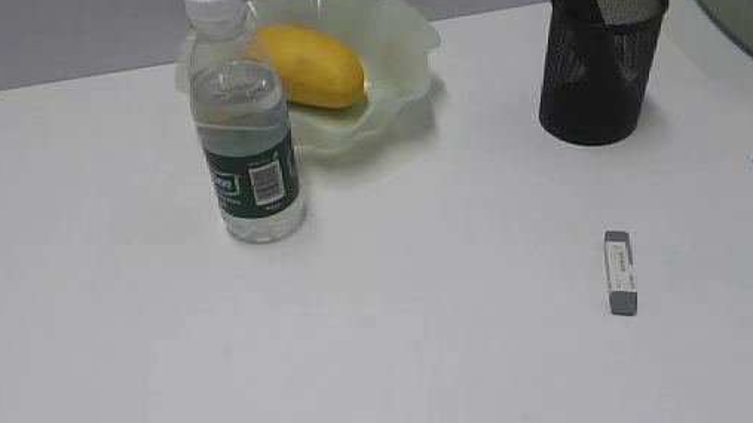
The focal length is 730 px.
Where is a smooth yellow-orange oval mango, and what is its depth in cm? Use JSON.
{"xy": [321, 71], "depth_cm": 58.2}
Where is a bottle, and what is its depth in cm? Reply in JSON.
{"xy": [238, 100], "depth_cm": 42.4}
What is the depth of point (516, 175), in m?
0.550
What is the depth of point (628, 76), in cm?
53.0
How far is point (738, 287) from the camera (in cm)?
46.3
